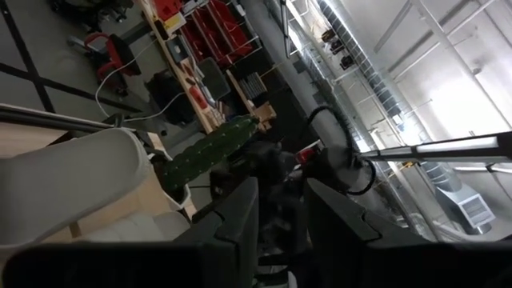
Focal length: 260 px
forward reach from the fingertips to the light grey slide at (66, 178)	0.13 m
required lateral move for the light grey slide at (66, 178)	left
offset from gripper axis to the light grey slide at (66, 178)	0.20 m to the left and 0.06 m down
